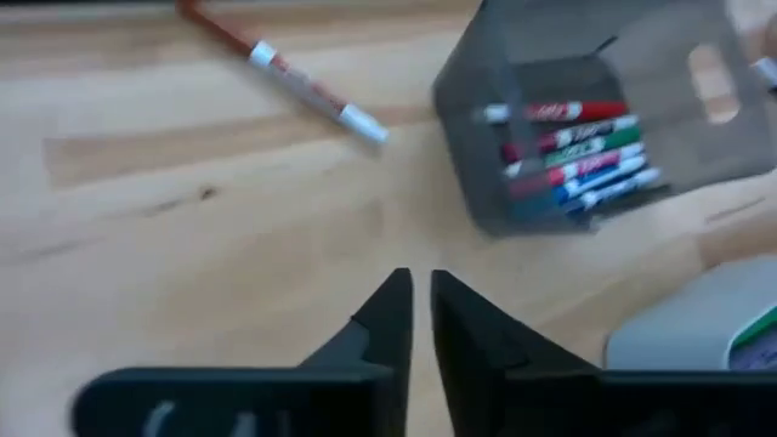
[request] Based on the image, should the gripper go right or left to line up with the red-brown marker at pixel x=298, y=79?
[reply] left
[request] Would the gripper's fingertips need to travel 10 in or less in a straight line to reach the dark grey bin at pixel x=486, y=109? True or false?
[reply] true
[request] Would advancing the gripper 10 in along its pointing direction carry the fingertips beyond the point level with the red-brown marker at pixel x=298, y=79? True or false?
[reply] true
